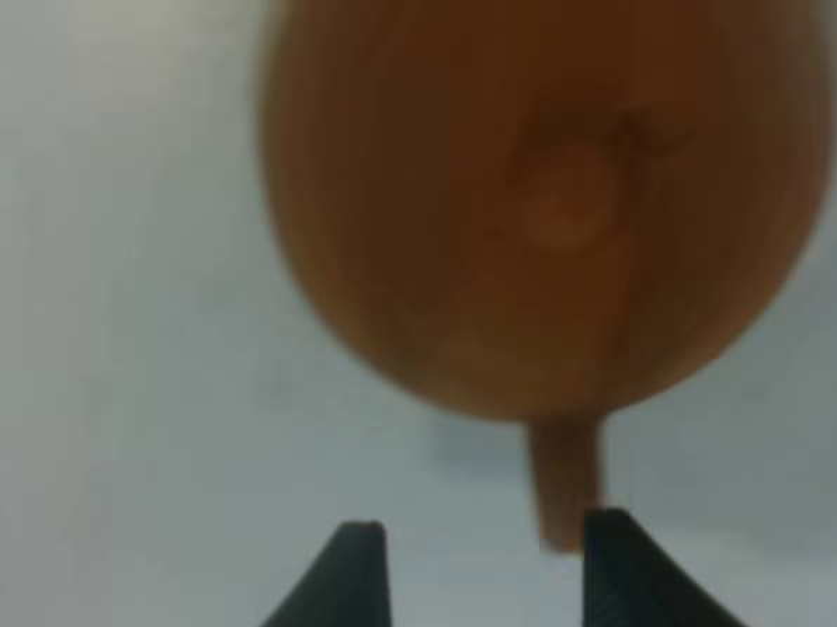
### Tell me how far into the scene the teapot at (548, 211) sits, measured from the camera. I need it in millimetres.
181 mm.

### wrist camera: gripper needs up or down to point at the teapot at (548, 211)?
Up.

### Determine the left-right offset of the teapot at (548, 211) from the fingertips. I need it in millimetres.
Right: 20 mm.

